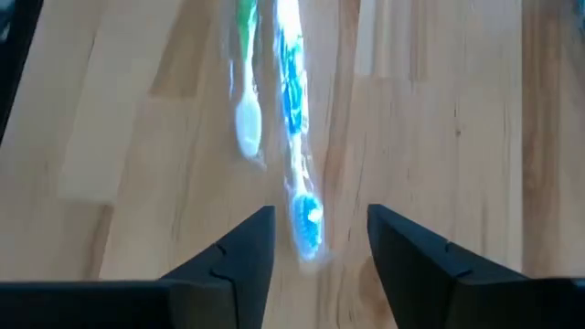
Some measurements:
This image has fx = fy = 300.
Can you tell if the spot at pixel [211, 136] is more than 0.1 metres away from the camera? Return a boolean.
true
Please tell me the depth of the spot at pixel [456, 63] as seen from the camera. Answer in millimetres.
163
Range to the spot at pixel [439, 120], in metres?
0.158
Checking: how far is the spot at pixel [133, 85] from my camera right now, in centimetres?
19.0
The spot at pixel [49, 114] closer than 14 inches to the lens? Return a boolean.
true
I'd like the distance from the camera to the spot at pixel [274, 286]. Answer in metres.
0.154
